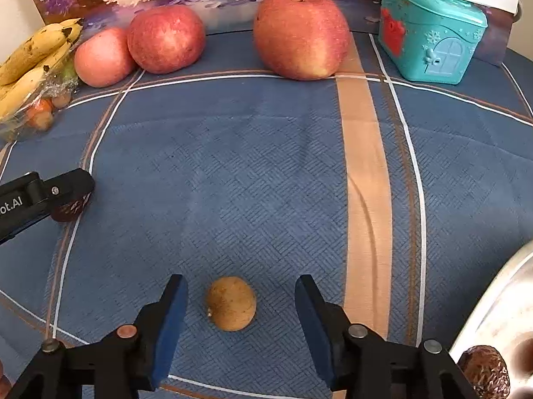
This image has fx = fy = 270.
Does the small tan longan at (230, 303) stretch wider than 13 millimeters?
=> Yes.
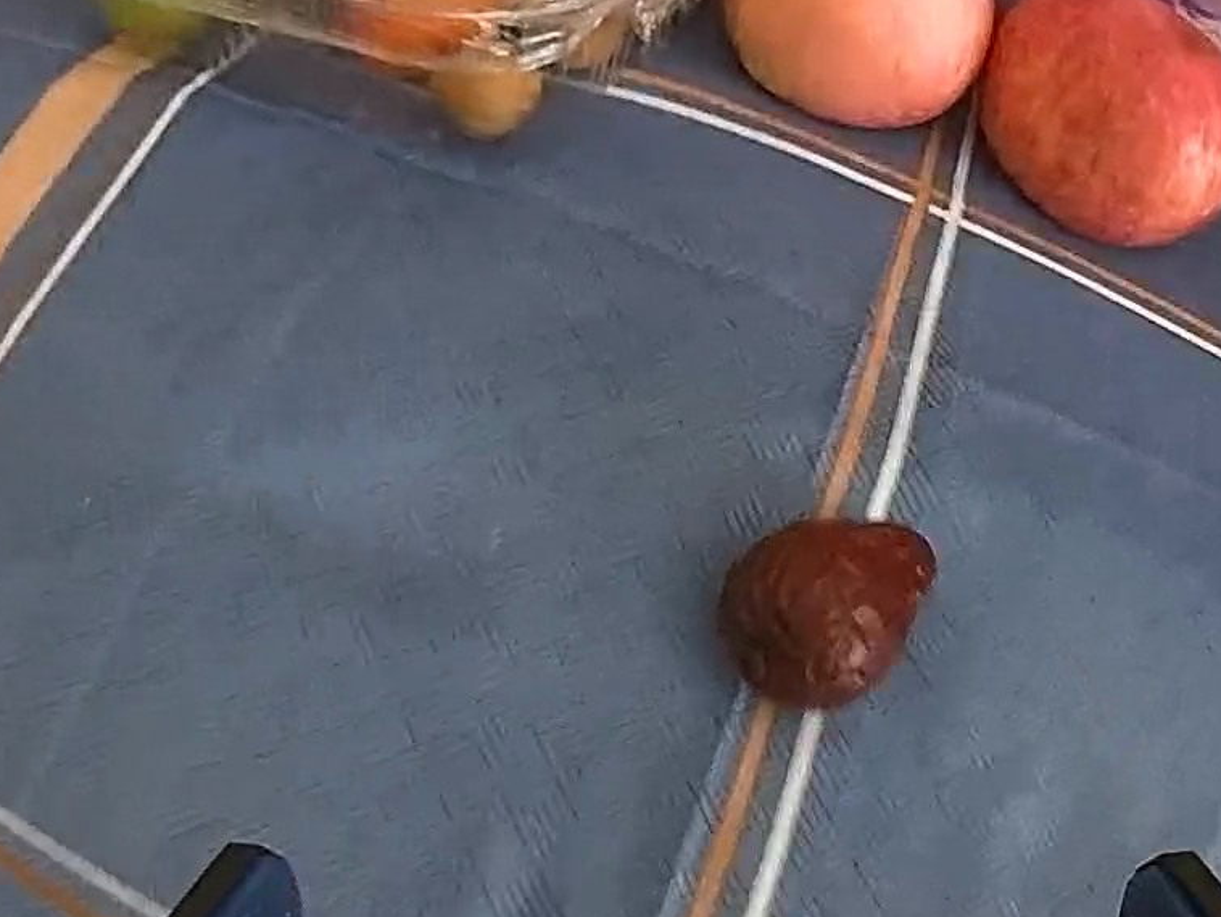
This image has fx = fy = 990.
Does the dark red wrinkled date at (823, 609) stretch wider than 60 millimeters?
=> No.
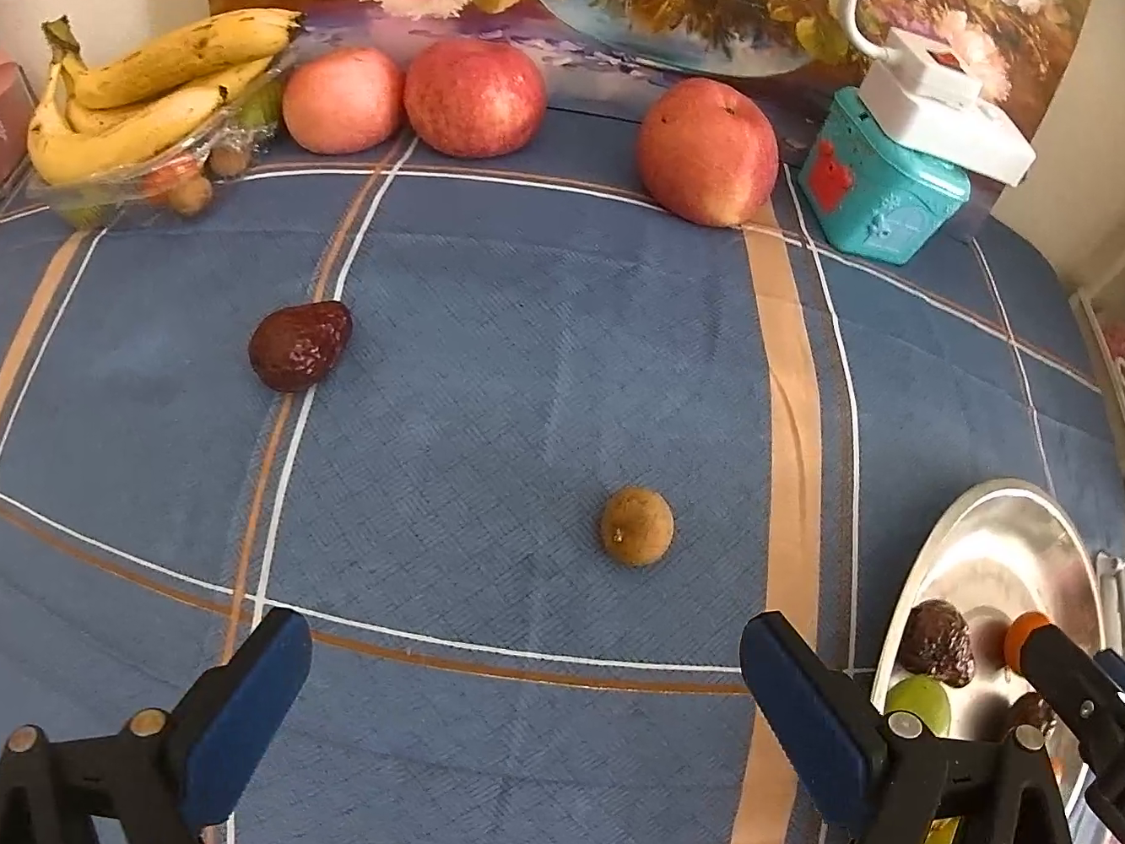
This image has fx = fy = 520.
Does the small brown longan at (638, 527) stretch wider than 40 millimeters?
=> No.
